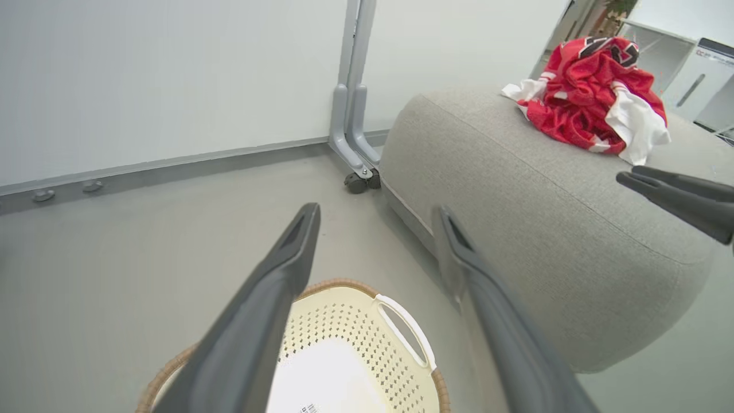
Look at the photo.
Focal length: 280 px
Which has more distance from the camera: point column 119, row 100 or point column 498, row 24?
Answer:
Farther: point column 498, row 24
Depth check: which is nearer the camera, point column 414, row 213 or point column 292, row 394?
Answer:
Point column 292, row 394, I think.
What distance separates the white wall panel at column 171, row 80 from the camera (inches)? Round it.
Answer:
Maybe 21 inches.
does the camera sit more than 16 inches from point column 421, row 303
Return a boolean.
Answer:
true
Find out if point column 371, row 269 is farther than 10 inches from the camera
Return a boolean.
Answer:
true
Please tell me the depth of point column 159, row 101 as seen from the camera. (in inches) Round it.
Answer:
I'd say 22 inches.
